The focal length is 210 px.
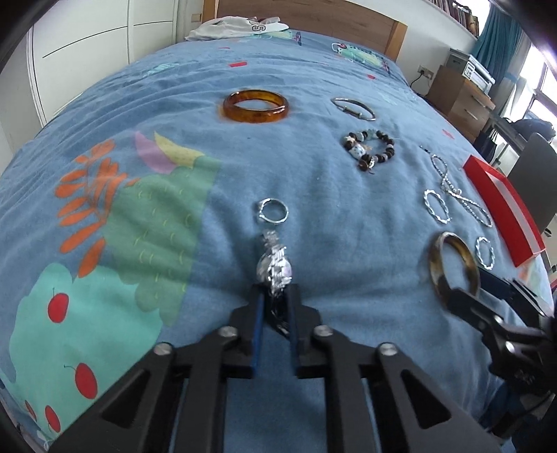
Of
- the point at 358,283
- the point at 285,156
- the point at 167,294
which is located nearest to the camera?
the point at 167,294

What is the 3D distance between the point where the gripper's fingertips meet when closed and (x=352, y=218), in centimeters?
7.3

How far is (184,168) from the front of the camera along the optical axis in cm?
14.4

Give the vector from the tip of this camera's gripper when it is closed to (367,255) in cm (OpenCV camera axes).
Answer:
(6.0, -2.1, 0.1)

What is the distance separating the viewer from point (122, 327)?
85mm

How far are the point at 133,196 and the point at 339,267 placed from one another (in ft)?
0.481

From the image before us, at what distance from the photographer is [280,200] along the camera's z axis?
5.60 inches

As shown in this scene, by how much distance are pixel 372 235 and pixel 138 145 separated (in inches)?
8.31

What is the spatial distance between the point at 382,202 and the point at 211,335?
0.155 meters

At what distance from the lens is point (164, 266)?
10.6 cm

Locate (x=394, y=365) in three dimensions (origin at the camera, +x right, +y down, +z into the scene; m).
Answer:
(0.040, 0.045, 0.055)

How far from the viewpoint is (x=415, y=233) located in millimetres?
147

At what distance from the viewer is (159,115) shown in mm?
184

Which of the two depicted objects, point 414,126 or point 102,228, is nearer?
point 102,228

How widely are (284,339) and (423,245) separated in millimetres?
130

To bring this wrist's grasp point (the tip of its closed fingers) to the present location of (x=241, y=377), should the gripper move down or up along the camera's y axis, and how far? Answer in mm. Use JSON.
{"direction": "down", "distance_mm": 18}

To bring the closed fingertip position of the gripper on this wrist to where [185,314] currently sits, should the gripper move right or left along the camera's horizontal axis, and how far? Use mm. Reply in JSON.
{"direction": "left", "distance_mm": 45}

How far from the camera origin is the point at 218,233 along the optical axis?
121 mm

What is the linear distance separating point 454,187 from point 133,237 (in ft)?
1.087

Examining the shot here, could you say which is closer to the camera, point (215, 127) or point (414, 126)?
point (215, 127)

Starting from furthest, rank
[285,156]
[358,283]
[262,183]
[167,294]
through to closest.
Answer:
[285,156] → [262,183] → [358,283] → [167,294]

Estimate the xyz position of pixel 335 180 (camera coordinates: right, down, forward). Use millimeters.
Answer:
(48, -43, 163)

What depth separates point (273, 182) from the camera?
5.88 inches

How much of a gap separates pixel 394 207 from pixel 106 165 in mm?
254

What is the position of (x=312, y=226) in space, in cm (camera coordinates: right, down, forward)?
(2.4, -0.5, 13.7)

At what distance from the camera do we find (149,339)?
0.277 feet

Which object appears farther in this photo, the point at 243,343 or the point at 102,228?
the point at 102,228
